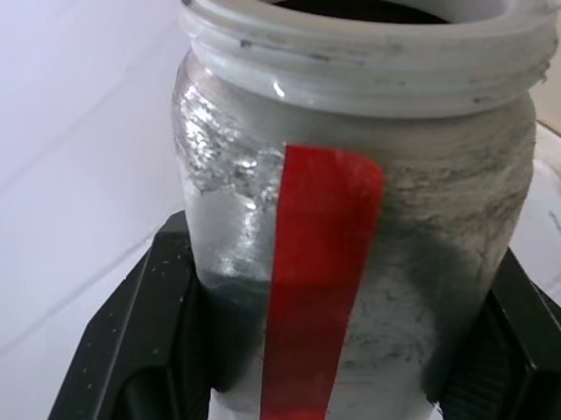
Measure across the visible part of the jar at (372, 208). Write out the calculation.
True span ≈ 4.2 cm
Endpoints: (186, 208), (520, 208)
Apparent span = 520 − 186 = 334 px
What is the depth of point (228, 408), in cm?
7.8
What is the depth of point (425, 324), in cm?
6.2
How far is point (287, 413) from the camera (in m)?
0.072
